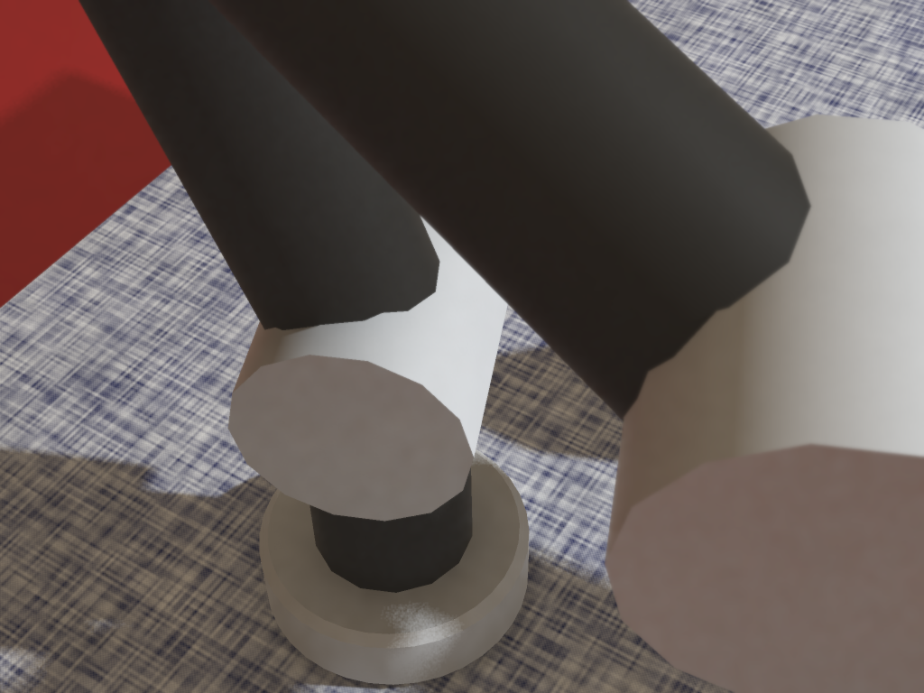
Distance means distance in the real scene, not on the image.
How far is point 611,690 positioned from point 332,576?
12.3 centimetres

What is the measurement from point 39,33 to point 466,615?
1614 mm

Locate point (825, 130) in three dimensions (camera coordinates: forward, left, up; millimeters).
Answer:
(312, -77, 46)

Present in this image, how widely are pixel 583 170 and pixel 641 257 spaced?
21 millimetres

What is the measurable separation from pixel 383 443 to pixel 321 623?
11.6 centimetres

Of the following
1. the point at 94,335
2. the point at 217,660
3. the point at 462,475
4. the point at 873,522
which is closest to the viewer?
the point at 873,522

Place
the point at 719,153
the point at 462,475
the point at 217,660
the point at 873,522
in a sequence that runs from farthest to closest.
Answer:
the point at 217,660, the point at 462,475, the point at 719,153, the point at 873,522

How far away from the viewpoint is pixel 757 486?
0.863ft

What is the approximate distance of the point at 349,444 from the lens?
19.92 inches

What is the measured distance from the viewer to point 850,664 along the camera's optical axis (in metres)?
0.297

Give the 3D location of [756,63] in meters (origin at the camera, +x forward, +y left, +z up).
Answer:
(0.897, -0.180, 0.172)

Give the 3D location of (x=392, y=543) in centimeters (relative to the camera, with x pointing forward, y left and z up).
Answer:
(56.9, 2.7, -7.6)

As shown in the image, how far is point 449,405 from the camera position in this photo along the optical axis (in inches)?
19.08

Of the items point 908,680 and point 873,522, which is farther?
point 908,680

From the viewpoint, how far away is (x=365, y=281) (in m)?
0.479

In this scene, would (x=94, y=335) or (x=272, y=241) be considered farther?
(x=94, y=335)

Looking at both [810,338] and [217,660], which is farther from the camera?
[217,660]

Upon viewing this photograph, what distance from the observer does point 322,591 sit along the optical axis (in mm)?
594

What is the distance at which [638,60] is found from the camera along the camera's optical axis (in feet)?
0.994

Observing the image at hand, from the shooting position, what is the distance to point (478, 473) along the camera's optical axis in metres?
0.634

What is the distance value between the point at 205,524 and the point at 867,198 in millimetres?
429

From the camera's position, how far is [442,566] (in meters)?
0.593

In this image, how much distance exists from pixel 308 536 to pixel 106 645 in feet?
0.320
